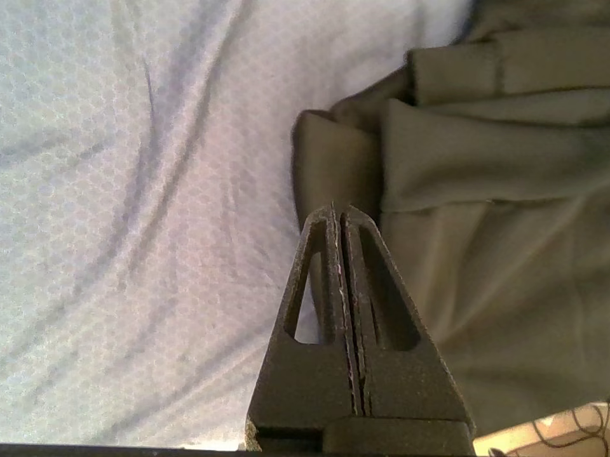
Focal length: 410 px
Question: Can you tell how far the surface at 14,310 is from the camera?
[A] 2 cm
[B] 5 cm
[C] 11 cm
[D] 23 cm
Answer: D

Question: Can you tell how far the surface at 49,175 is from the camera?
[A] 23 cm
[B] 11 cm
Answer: A

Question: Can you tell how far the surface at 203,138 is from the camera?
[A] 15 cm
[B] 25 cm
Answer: B

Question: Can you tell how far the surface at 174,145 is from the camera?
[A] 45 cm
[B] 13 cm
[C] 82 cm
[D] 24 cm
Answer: D

